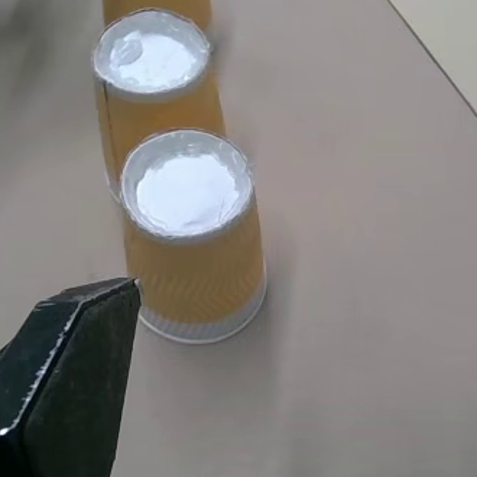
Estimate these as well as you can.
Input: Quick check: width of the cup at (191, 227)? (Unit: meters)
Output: About 0.052 meters.
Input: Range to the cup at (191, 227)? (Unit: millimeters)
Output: About 206 millimeters.
